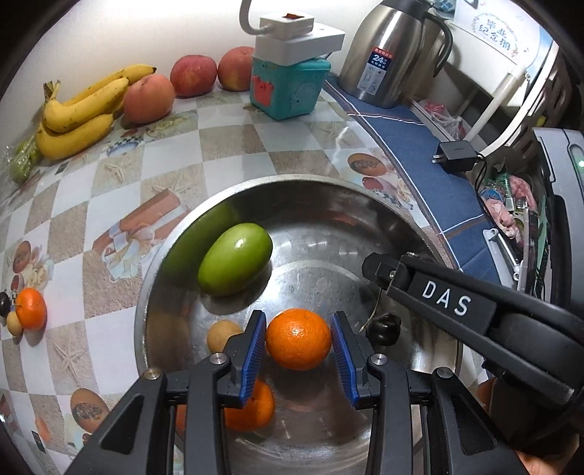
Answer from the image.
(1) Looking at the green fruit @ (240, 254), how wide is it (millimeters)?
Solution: 34 mm
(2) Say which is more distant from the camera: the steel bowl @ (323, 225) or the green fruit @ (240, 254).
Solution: the steel bowl
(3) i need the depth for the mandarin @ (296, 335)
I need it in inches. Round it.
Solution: 4 in
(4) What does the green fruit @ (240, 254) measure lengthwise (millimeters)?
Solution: 55 mm
